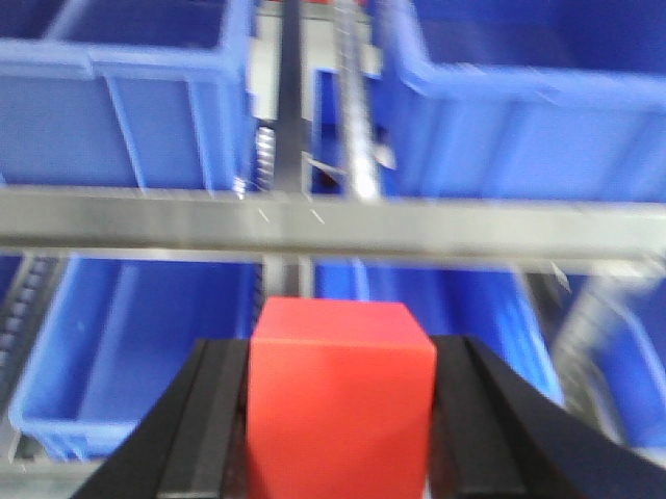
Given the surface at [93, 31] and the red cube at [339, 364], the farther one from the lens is the surface at [93, 31].
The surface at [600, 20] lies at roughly 75.8 cm from the camera.
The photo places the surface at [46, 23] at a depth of 78.6 cm.
